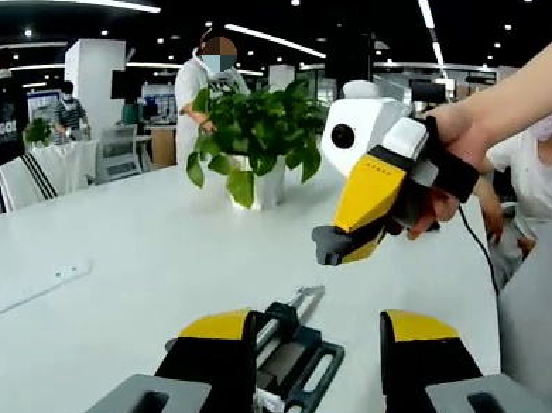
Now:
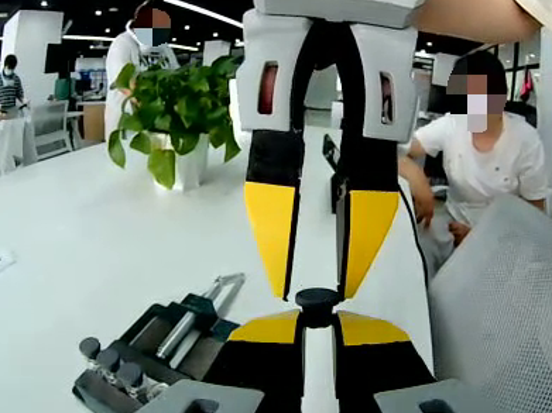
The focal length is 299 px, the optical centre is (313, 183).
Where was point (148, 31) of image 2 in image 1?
[216, 58]
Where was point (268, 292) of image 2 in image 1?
[348, 303]
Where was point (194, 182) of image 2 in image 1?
[271, 202]
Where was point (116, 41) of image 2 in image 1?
[184, 68]
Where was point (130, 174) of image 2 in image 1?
[208, 193]
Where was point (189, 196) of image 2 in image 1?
[267, 215]
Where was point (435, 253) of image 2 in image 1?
[504, 267]
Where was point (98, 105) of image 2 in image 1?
[166, 129]
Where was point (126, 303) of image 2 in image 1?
[207, 311]
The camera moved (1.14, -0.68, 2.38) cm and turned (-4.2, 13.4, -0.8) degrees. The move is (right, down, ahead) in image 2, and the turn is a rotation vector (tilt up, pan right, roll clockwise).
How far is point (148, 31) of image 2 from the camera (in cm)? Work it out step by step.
Match in image 1: (216, 58)
Lens distortion: too large to triangulate
Estimated depth ≈ 124.5 cm
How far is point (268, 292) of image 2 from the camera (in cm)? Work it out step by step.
Match in image 1: (348, 303)
Lens distortion: too large to triangulate
Estimated depth ≈ 35.0 cm
